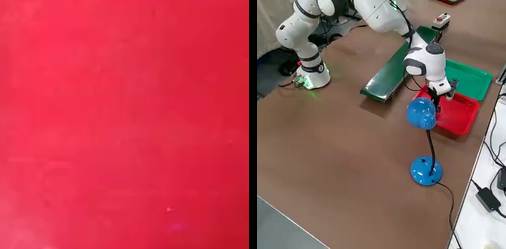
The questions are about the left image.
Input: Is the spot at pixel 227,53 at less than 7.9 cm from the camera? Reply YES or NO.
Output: NO.
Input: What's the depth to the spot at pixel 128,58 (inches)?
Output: Around 7.6 in.
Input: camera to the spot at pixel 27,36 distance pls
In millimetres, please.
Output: Around 201 mm.
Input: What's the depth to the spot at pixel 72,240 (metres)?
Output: Around 0.185 m.
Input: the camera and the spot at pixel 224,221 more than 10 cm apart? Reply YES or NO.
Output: YES.
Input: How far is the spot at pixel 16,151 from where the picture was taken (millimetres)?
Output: Around 194 mm.
